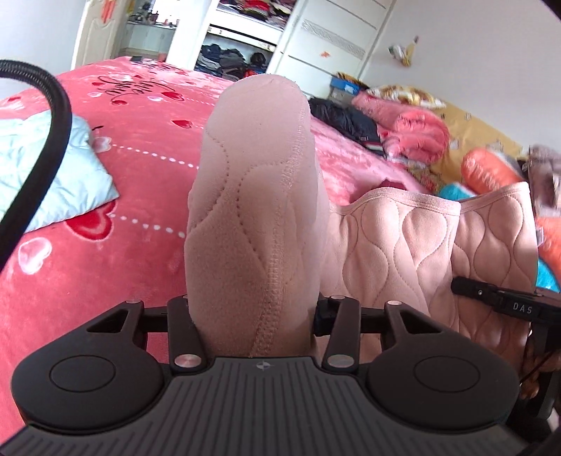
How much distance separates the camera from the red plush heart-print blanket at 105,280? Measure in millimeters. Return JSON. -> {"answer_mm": 233}
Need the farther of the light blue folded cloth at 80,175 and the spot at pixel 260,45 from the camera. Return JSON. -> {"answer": "spot at pixel 260,45"}
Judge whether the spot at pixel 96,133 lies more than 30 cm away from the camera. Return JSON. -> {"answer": true}
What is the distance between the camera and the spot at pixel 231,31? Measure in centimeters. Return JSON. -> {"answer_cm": 195.9}
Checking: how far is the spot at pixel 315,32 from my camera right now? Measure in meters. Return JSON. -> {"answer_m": 2.002}
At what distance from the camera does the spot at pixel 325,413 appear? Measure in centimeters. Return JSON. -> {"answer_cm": 4.5}
